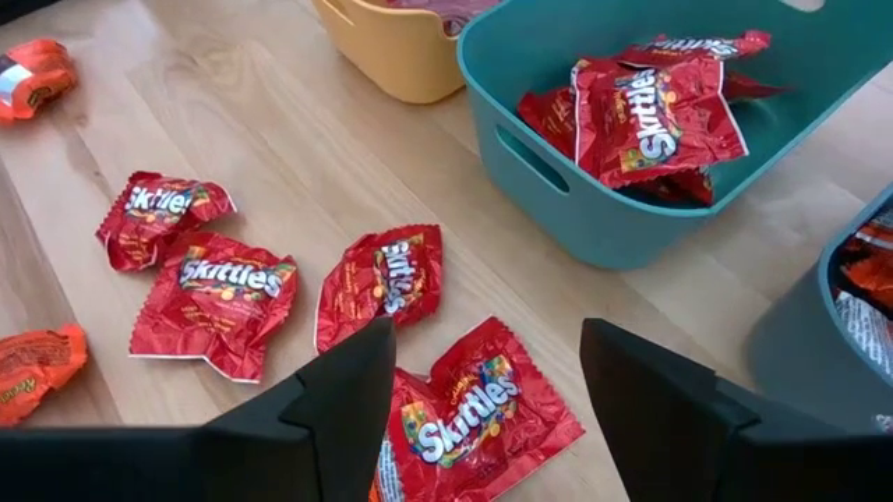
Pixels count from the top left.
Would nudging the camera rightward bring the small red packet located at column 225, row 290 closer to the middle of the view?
no

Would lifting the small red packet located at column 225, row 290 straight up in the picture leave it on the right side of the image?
no

